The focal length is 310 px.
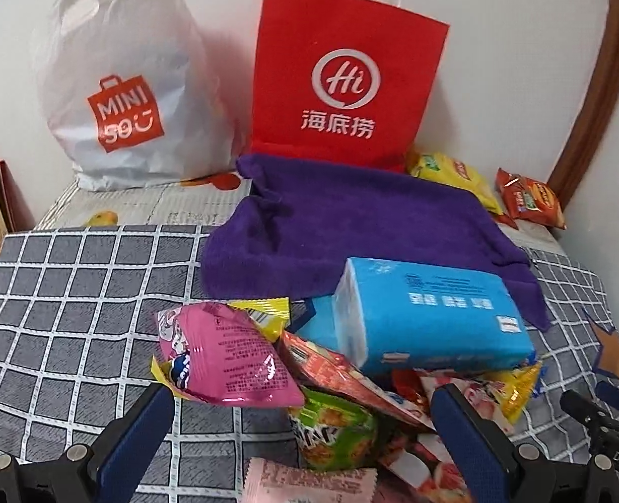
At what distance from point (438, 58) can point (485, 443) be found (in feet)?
1.357

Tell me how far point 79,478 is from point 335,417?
0.411 feet

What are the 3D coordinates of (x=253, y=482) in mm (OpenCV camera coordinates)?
(-33, 135, 143)

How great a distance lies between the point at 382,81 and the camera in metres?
0.348

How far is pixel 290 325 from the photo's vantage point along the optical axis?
0.243 m

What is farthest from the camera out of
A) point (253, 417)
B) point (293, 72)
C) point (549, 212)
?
point (549, 212)

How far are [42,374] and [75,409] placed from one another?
0.050m

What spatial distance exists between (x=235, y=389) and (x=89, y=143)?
1.179 feet

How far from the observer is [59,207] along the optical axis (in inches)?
12.82

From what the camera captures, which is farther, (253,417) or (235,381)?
(253,417)

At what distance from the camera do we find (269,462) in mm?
155

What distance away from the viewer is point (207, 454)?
0.155 meters

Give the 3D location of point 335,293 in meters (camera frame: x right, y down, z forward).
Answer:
(0.023, 0.036, 0.264)

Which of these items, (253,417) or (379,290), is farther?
(379,290)

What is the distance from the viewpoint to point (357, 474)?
134 millimetres

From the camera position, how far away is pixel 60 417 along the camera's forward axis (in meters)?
0.143

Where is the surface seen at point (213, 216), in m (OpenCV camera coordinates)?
(-0.108, -0.042, 0.340)

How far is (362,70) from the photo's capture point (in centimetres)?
33.9

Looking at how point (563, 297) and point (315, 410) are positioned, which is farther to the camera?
point (563, 297)

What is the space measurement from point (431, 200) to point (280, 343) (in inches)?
13.24

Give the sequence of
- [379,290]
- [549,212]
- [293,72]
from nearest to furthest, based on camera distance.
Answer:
[379,290]
[293,72]
[549,212]

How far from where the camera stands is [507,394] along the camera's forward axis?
0.178 m

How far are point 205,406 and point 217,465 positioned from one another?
0.143 feet
